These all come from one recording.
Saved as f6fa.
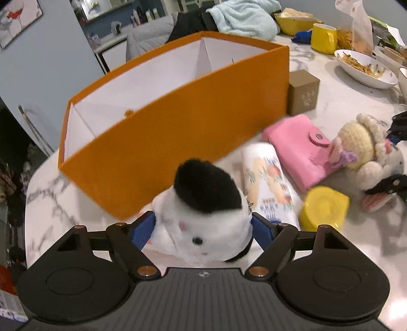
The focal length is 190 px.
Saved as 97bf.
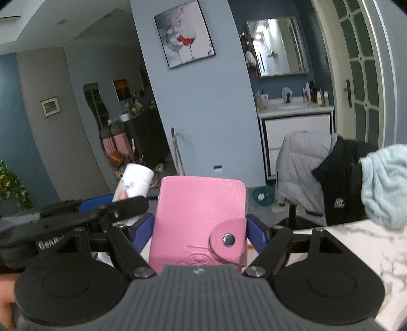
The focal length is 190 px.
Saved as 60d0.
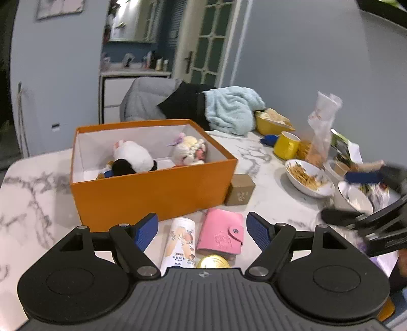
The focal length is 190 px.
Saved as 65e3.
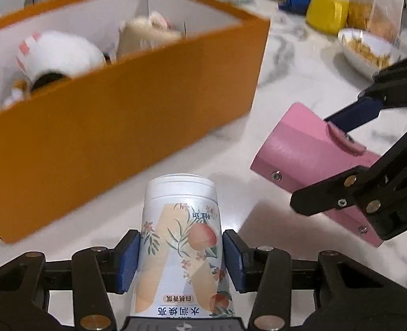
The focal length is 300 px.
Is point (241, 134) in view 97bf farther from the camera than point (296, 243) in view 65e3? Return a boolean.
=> True
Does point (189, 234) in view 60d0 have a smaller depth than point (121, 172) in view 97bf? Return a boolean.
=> True
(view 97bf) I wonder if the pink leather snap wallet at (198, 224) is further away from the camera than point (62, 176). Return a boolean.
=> False
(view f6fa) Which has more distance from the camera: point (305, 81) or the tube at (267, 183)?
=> Point (305, 81).
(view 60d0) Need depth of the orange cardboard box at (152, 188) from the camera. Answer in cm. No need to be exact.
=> 29 centimeters.
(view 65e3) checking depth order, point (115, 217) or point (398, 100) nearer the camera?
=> Point (398, 100).
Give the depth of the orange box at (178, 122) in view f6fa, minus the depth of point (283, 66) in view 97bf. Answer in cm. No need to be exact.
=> -162 centimeters.
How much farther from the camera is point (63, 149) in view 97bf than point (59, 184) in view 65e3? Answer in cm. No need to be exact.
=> 165 centimeters.
